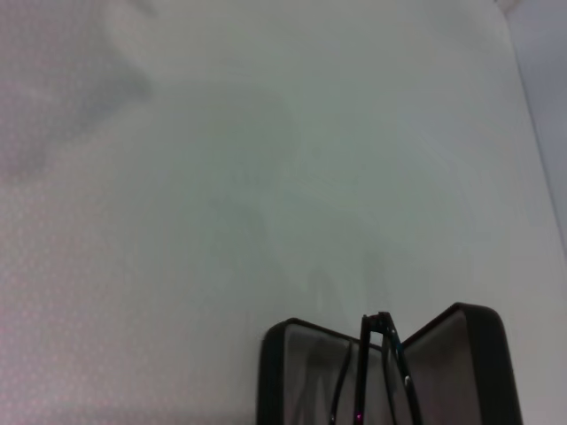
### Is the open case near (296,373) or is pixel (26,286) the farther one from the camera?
The open case near (296,373).

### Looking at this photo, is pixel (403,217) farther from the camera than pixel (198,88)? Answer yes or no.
Yes.

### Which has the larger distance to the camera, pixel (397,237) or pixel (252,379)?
Pixel (397,237).

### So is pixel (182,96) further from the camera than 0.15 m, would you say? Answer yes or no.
Yes.

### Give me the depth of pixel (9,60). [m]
0.181 m.

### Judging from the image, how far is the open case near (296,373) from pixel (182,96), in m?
0.123 m.

